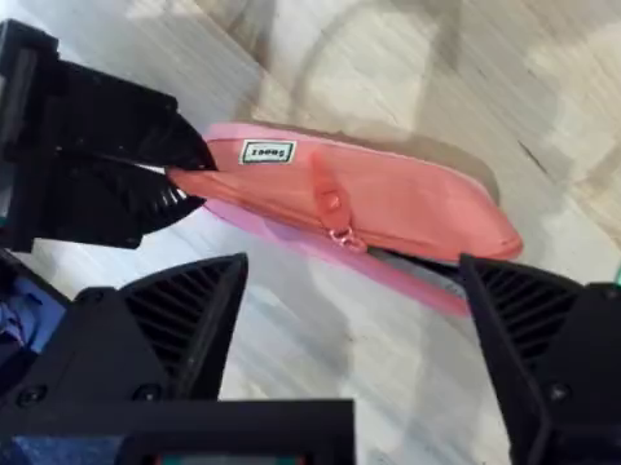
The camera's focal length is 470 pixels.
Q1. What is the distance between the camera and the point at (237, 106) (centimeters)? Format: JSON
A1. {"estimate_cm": 35.0}

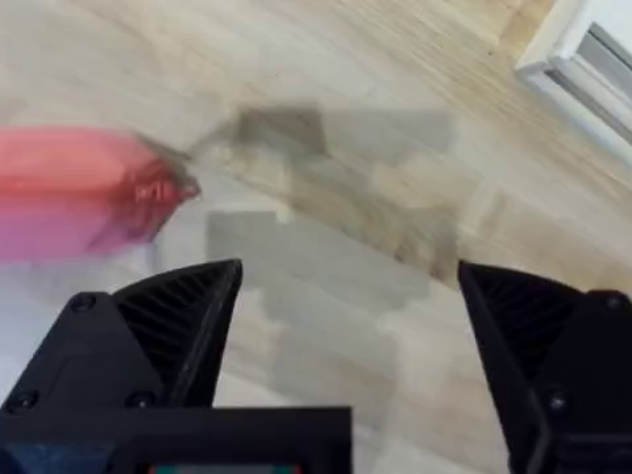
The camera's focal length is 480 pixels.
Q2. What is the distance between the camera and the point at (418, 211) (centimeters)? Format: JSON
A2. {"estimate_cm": 37.4}

